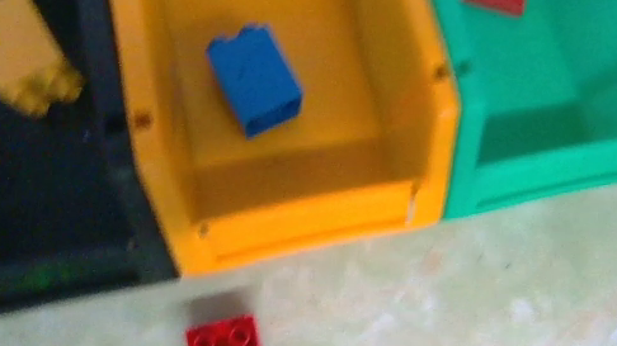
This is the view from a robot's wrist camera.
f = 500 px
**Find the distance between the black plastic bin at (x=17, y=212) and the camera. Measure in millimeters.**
Approximately 235 millimeters.

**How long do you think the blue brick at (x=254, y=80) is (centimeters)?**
Approximately 4.8 centimeters.

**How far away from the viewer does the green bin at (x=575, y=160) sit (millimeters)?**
Approximately 240 millimeters.

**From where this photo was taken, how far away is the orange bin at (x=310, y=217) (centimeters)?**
Approximately 21.6 centimeters.

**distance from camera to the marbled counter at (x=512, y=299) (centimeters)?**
Approximately 26.9 centimeters.

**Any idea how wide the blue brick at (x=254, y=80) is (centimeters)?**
Approximately 3.3 centimeters.

